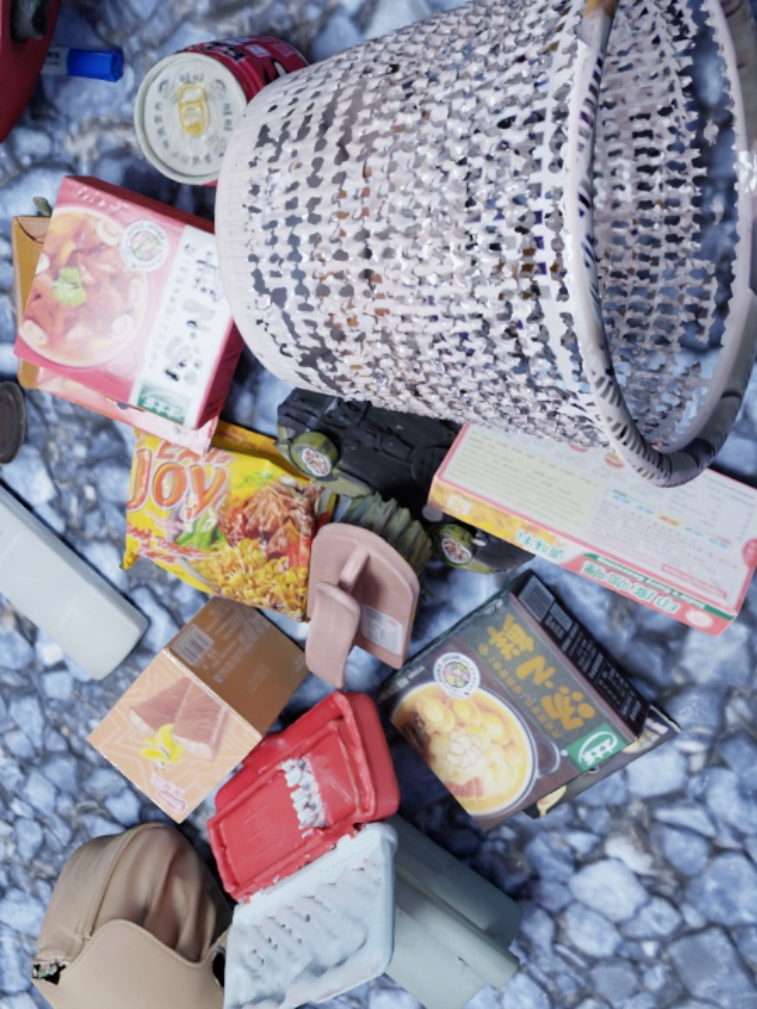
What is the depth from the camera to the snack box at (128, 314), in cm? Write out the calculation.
Edges: (65, 177), (205, 450)
Actual span parallel to the image plane ~ 16.7 cm
Span in pixels = sqrt((205 - 65)**2 + (450 - 177)**2) = 307 px
Focal length ~ 1290 px
Depth = focal length * actual span / span in pixels = 1290 * 16.7 / 307 = 70.2 cm
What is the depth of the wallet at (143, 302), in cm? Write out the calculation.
Edges: (35, 266), (243, 344)
Actual span parallel to the image plane ~ 12.8 cm
Span in pixels = sqrt((243 - 35)**2 + (344 - 266)**2) = 222 px
Depth = focal length * actual span / span in pixels = 1290 * 12.8 / 222 = 74.4 cm
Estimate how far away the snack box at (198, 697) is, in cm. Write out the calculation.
Edges: (273, 622), (131, 782)
Actual span parallel to the image plane ~ 13.0 cm
Span in pixels = sqrt((273 - 131)**2 + (782 - 622)**2) = 214 px
Depth = focal length * actual span / span in pixels = 1290 * 13.0 / 214 = 78.4 cm
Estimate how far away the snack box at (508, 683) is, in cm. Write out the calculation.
Edges: (456, 622), (592, 786)
Actual span parallel to the image plane ~ 12.0 cm
Span in pixels = sqrt((592 - 456)**2 + (786 - 622)**2) = 213 px
Depth = focal length * actual span / span in pixels = 1290 * 12.0 / 213 = 72.7 cm
